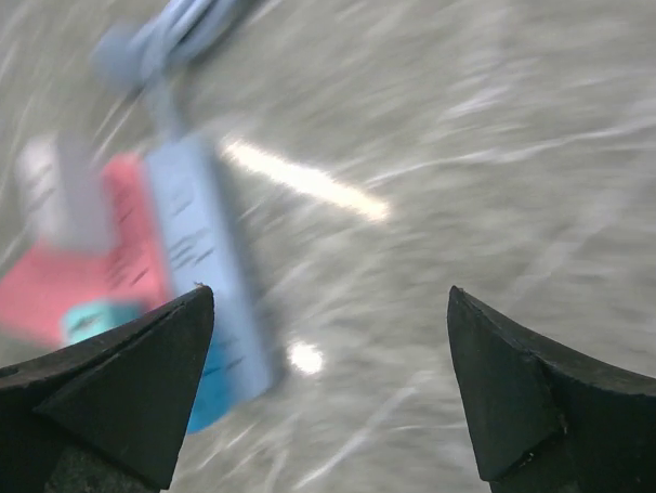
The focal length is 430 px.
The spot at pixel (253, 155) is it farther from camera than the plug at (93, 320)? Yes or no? yes
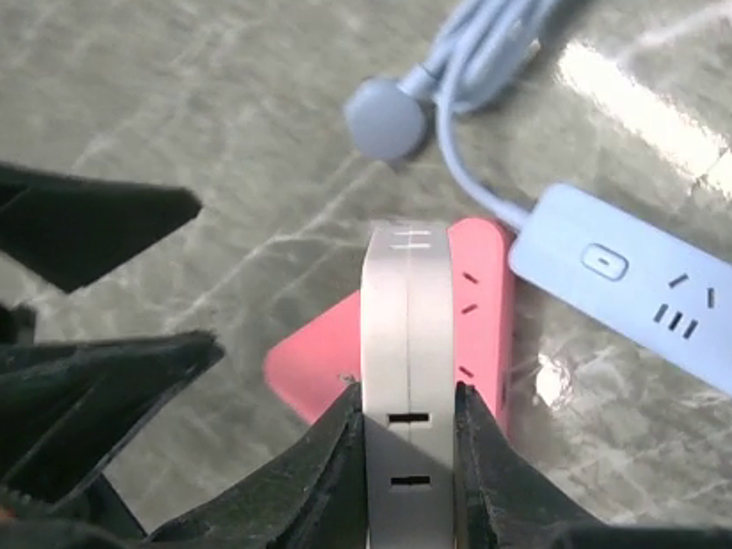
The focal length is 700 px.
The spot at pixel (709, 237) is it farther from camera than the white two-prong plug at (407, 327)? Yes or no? yes
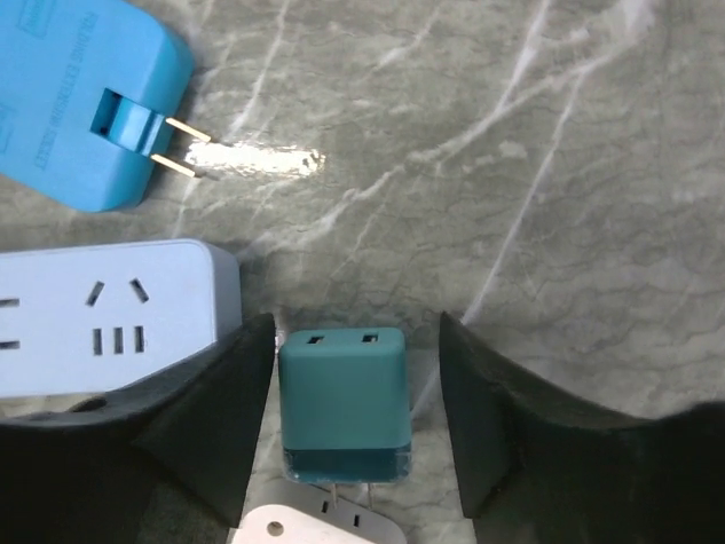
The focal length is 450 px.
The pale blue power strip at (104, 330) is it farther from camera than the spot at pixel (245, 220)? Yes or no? no
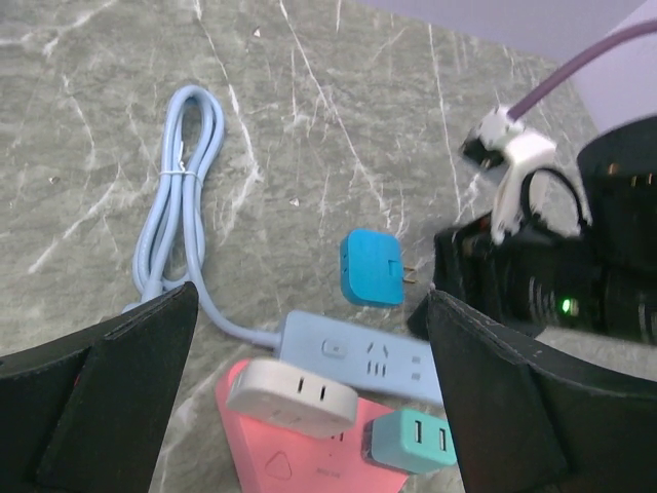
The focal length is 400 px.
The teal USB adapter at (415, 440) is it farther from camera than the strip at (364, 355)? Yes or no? no
